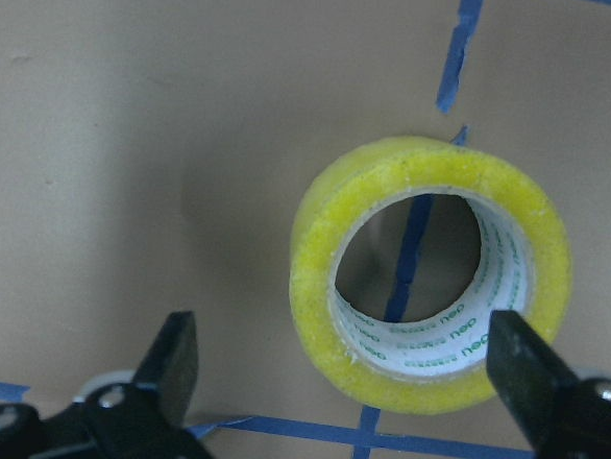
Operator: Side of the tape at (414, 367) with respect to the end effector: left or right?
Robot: right
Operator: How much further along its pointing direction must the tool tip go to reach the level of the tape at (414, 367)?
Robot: ~0.040 m
